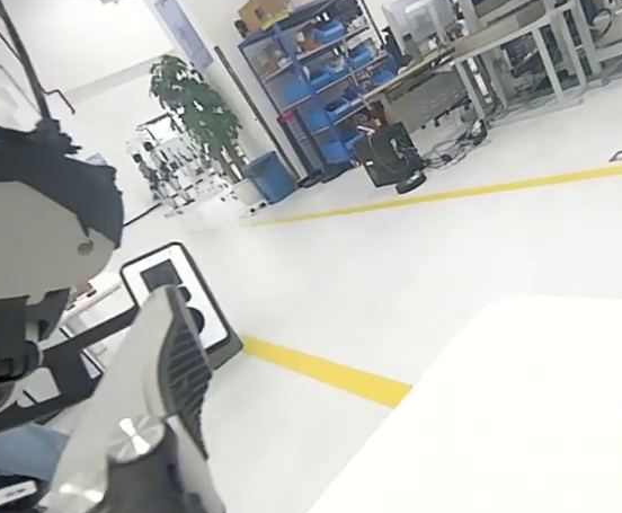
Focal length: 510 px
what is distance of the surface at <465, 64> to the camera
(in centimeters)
About 381.7 cm.
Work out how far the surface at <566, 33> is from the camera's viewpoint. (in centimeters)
About 327.1 cm.
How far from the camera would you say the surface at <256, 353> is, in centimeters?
About 259.6 cm.
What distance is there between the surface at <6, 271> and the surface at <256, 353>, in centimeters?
About 247.0 cm.
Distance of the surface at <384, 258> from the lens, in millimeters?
About 2713 mm.
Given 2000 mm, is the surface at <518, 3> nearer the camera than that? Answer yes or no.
No.
